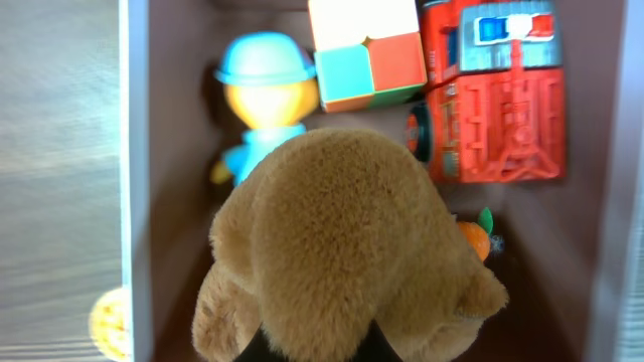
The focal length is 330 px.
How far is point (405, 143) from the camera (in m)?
0.208
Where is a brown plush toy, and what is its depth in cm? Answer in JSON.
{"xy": [345, 255], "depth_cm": 7.4}
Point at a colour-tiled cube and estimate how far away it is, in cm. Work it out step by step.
Pixel: (369, 59)
Opposite edges: (315, 57), (421, 42)
Size in the image = sqrt((421 - 315)^2 + (57 - 42)^2) = 107 px
Real size: about 5.1 cm
Depth = focal length * real size / size in the image = 330 * 5.1 / 107 = 15.7 cm
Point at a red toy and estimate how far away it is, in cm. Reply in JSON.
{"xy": [486, 125], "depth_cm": 14.0}
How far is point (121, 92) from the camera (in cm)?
21.2
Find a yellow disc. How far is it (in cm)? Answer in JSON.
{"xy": [108, 331], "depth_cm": 20.4}
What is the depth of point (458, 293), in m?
0.100
